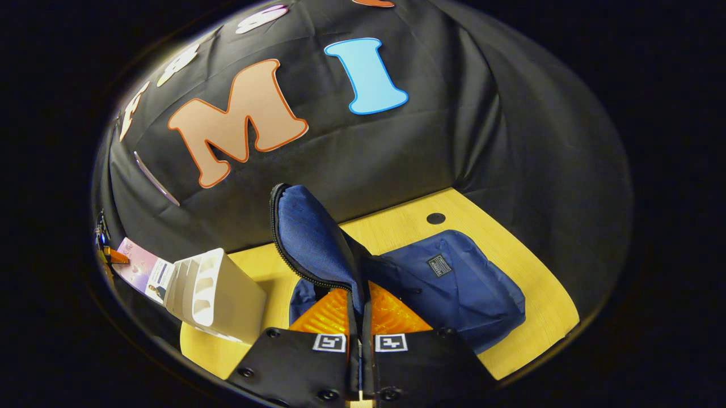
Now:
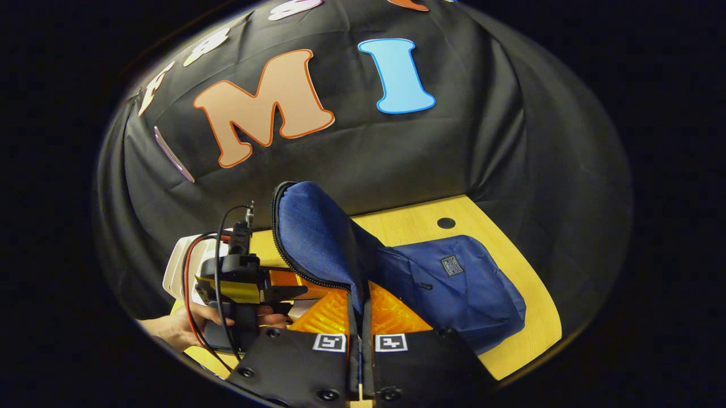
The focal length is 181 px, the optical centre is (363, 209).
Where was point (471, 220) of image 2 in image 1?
[460, 212]
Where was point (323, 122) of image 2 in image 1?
[297, 131]
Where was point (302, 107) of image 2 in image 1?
[274, 118]
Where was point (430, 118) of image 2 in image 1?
[405, 114]
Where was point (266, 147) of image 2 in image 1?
[244, 162]
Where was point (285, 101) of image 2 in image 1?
[256, 113]
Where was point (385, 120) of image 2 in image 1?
[359, 121]
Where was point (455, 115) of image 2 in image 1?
[430, 108]
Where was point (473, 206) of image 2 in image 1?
[461, 198]
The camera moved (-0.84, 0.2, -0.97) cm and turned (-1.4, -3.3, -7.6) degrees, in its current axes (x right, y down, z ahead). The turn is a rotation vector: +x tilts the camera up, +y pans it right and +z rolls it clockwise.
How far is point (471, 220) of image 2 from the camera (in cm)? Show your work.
In image 1: (460, 212)
Lens distortion: too large to triangulate
Depth ≈ 44.8 cm
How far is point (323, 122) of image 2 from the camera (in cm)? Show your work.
In image 1: (297, 131)
Lens distortion: too large to triangulate
Depth ≈ 37.6 cm
